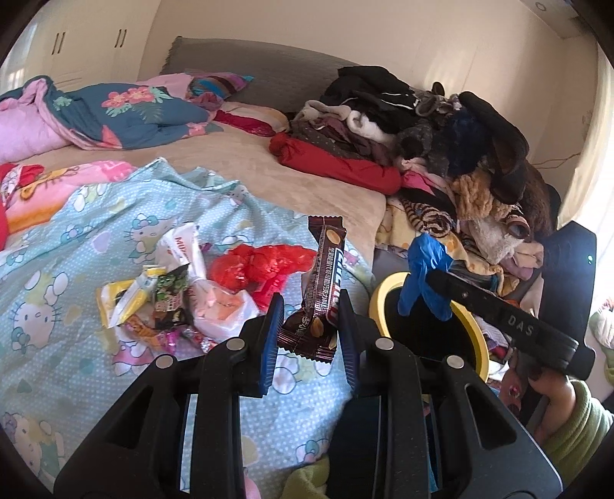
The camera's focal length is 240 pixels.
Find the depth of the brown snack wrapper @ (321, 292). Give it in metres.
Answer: around 0.112m
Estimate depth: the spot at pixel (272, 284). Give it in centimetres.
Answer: around 31.4cm
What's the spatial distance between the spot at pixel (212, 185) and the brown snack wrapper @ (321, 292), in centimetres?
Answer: around 46.2cm
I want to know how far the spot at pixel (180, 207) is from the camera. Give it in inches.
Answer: around 16.0in
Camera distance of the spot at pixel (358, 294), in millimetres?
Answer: around 400mm
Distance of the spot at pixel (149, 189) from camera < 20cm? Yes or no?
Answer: no
